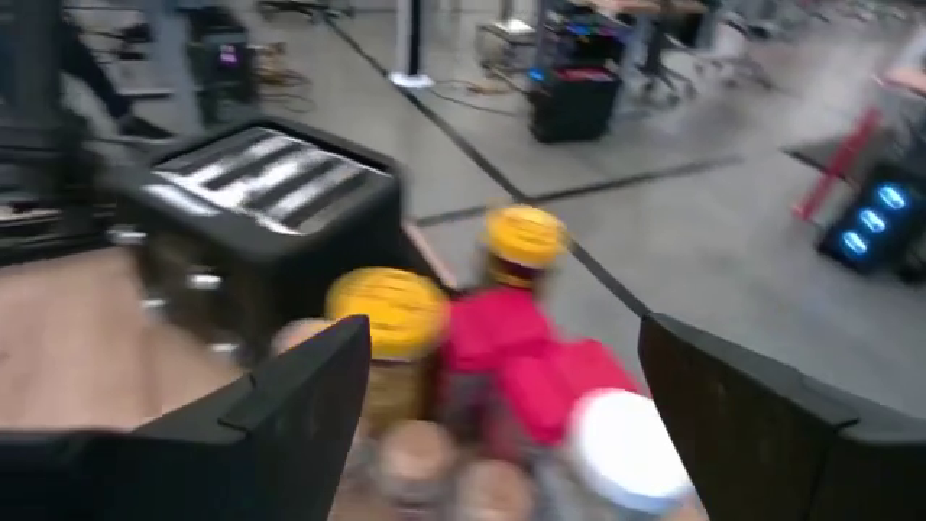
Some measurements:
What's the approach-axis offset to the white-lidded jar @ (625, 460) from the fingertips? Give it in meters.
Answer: 0.041 meters
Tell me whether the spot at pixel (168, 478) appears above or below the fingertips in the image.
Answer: below
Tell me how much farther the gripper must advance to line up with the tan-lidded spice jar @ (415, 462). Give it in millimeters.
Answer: 70 millimeters
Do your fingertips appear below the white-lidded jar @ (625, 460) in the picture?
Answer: no
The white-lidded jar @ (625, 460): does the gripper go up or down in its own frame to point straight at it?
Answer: down
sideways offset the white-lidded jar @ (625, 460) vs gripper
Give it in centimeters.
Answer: right 5.1 centimeters
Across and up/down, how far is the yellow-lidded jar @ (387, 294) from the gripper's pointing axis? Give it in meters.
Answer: left 0.047 meters / down 0.041 meters
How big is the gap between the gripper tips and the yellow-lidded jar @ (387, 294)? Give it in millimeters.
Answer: 128 millimeters
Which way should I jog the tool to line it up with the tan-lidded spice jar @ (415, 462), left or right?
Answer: left
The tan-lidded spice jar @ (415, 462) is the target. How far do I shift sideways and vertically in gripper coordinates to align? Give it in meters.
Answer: left 0.031 meters / down 0.105 meters
